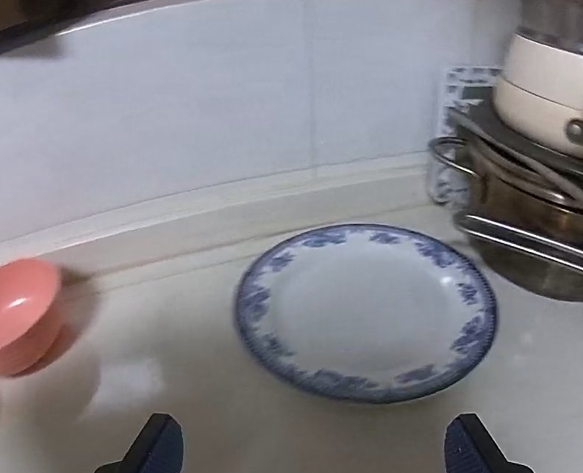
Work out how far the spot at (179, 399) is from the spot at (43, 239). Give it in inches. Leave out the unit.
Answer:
8.6
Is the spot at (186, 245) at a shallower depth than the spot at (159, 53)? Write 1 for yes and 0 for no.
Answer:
0
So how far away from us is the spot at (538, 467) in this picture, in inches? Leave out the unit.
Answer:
8.7
